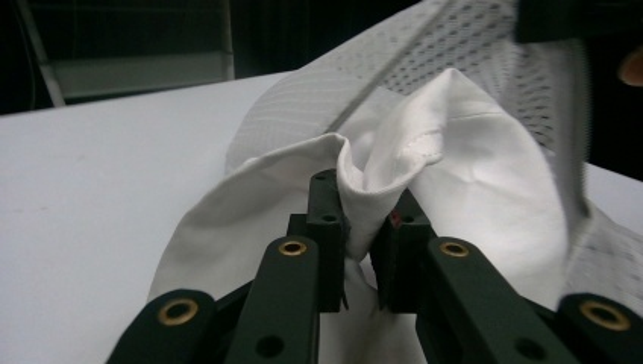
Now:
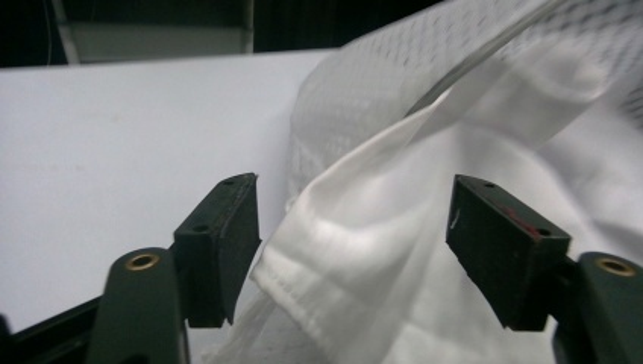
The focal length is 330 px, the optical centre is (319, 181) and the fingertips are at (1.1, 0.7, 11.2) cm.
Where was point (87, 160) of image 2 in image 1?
[52, 199]
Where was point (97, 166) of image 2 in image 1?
[62, 204]
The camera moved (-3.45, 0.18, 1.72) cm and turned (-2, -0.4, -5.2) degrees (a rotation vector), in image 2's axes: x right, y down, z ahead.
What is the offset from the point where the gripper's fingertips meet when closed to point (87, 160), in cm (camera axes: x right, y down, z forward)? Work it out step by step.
Same point in image 1: (52, 199)
Lens distortion: small
With the camera's turn undone = (52, 199) rotated by (2, 0.4, 5.2) degrees = (56, 163)
Disparity in x = 56 - 87 = -31 px
Pixels from centre = 56 - 319 = -263 px
Depth = (focal length * move right - pixels from centre * move ahead) / disparity = (330 * (-3.45) - (-263) * 1.72) / (-31) = (-1138.5 - (-452.36)) / (-31) = -686.14 / (-31) = 22.1 cm
Right of the camera ~ -15.8 cm
Down from the camera ~ -1.5 cm
From the fingertips = (right, down, depth) - fingertips = (-15.8, -1.5, 22.1) - (1.1, 0.7, 11.2) = (-16.9, -2.2, 10.9) cm
Is that point where the fingertips would close? no
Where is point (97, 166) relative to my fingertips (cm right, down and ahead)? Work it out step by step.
Same point in image 1: (62, 204)
Lens distortion: small
With the camera's turn undone = (62, 204) rotated by (2, 0.4, 5.2) degrees = (65, 169)
Disparity in x = 65 - 97 = -32 px
Pixels from centre = 65 - 319 = -254 px
Depth = (focal length * move right - pixels from centre * move ahead) / disparity = (330 * (-3.45) - (-254) * 1.72) / (-32) = (-1138.5 - (-436.88)) / (-32) = -701.62 / (-32) = 21.9 cm
Right of the camera ~ -14.9 cm
Down from the camera ~ -1.0 cm
From the fingertips = (right, down, depth) - fingertips = (-14.9, -1.0, 21.9) - (1.1, 0.7, 11.2) = (-16.0, -1.7, 10.7) cm
Is that point where the fingertips would close? no
